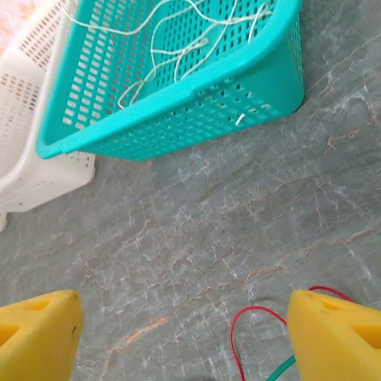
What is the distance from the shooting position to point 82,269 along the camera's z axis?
0.362 m

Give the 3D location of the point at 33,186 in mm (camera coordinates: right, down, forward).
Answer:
(-193, -4, 374)

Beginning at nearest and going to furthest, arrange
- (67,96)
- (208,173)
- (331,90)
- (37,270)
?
(331,90), (208,173), (67,96), (37,270)

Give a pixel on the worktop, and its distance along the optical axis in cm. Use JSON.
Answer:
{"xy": [244, 206], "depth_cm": 25.1}

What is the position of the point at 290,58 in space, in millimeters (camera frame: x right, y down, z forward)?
(63, -83, 195)

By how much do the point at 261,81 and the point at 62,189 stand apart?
313 mm

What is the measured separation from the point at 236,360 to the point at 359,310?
0.161 m

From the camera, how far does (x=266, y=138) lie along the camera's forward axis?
25.9cm

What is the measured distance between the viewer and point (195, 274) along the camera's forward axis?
10.18 inches

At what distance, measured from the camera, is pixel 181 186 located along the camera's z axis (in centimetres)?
30.4

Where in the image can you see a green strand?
(284, 369)

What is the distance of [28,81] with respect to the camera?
0.590 m

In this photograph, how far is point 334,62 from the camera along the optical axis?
0.794 feet

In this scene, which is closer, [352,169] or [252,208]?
[352,169]

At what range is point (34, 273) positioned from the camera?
1.418 feet

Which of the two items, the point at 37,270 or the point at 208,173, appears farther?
the point at 37,270

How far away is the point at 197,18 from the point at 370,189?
0.962 ft

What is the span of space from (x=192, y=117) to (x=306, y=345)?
0.182 metres

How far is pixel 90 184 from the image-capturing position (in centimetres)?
41.4
